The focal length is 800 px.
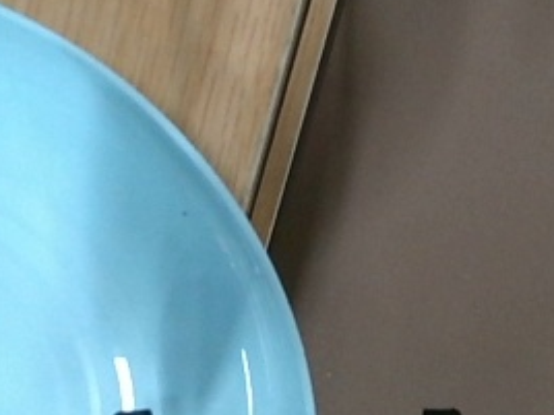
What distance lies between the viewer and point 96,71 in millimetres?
144

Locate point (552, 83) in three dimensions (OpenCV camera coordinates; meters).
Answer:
(0.109, -0.049, 0.305)

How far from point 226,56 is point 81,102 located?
0.094ft

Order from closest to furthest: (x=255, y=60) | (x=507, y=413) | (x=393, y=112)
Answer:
(x=255, y=60), (x=393, y=112), (x=507, y=413)

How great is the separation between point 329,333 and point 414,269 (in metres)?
0.045

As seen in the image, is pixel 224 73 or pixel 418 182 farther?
pixel 418 182

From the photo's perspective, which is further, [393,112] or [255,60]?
[393,112]

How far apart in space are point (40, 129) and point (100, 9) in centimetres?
2.6

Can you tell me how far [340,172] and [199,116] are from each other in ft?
0.553

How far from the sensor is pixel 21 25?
5.58 inches

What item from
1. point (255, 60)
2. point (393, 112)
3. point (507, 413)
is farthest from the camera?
point (507, 413)

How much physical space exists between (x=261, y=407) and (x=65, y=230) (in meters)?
0.054

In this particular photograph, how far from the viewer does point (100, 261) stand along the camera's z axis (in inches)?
6.45

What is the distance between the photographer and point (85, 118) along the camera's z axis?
0.153m

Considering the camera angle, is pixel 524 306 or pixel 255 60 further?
pixel 524 306

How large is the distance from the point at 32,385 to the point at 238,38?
3.30 inches

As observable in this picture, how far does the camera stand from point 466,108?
0.312 meters

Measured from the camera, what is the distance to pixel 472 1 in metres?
0.302

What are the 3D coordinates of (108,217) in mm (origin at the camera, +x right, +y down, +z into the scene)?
(-33, 2, 160)

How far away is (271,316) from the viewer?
0.158 m

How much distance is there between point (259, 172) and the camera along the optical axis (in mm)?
162

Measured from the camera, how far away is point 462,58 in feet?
1.008

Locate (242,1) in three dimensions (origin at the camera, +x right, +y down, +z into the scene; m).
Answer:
(-0.006, -0.040, 0.153)
